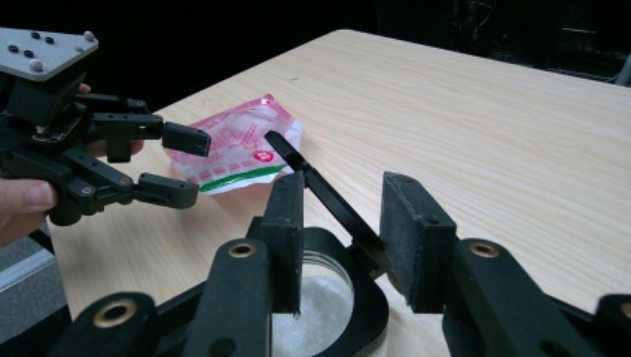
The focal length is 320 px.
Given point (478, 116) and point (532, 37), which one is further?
point (532, 37)

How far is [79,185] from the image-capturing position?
0.21 m

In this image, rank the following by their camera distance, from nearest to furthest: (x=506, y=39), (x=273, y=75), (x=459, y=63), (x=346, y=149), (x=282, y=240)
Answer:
(x=282, y=240)
(x=346, y=149)
(x=459, y=63)
(x=273, y=75)
(x=506, y=39)

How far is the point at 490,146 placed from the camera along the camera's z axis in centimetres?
34.4

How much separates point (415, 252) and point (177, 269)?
25.8 centimetres

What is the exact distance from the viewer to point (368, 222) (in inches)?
11.44

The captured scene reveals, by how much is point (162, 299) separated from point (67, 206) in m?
0.11

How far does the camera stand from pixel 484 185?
304 mm

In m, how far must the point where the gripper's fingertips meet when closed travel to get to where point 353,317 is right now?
0.07

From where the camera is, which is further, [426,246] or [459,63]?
[459,63]

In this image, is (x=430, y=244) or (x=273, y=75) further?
(x=273, y=75)

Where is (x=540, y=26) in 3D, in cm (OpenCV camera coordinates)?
(101.8, -68.6, 144.5)

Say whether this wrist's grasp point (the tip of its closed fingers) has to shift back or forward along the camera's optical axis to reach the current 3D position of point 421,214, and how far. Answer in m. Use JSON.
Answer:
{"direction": "back", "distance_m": 0.035}

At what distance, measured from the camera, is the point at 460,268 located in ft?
0.22

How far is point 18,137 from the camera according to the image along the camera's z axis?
21.2 cm

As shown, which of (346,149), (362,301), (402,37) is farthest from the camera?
(402,37)

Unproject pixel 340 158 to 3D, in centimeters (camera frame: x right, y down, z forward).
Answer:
(2.8, -2.2, 36.3)

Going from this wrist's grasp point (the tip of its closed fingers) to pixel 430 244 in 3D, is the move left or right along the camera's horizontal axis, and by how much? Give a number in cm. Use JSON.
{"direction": "right", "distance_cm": 1.8}

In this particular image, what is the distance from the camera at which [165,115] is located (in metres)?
0.50

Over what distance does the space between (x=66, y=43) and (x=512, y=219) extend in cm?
35.1

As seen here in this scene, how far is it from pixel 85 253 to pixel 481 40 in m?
1.99

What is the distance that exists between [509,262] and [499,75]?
18.62 inches

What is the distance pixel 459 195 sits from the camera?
29.9cm

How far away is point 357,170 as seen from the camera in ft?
1.13

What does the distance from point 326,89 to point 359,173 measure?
196 mm

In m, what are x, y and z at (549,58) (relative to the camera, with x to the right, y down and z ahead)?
(1.055, -0.537, 1.441)

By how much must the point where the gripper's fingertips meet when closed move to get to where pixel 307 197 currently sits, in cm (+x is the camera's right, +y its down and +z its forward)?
(-1.6, 1.2, 21.3)
